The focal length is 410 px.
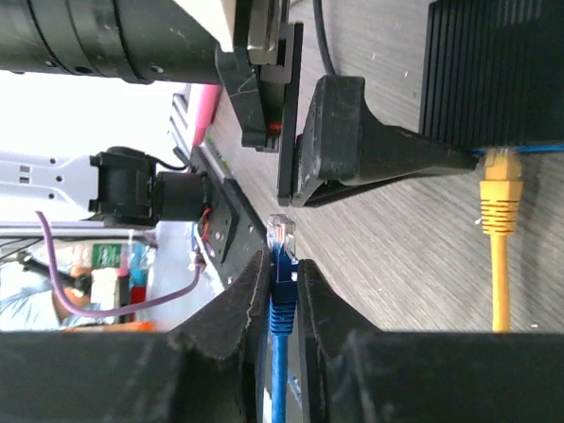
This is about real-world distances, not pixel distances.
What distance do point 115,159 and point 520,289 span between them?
16.02 inches

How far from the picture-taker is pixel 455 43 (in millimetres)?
166

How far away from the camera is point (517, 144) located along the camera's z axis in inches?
5.59

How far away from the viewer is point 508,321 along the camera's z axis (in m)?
0.16

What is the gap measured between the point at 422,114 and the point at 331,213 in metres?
0.12

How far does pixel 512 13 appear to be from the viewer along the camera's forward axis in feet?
0.47

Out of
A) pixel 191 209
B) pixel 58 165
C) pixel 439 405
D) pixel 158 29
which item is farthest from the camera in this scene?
pixel 191 209

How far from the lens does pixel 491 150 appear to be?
0.16 metres

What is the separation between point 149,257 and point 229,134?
49.3 centimetres

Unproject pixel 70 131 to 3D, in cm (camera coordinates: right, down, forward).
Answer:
(-36.2, -13.7, 70.8)

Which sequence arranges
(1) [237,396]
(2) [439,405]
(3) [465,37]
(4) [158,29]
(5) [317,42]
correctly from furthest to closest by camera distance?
(5) [317,42] → (3) [465,37] → (4) [158,29] → (1) [237,396] → (2) [439,405]

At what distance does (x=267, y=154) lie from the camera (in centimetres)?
39.1

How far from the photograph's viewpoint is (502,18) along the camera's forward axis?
0.15 metres

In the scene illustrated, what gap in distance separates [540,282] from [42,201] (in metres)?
0.41

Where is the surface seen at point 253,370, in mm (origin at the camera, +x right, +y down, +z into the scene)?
(-6, 32, 82)

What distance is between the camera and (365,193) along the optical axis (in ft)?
0.84

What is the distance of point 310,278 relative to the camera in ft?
0.38

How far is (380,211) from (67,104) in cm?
63.1

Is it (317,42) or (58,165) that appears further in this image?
(58,165)

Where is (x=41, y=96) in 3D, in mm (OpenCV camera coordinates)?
(-385, -183, 663)

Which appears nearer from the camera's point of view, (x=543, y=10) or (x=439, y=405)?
(x=439, y=405)

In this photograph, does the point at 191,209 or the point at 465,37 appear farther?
the point at 191,209

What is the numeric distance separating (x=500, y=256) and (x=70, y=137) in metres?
0.73
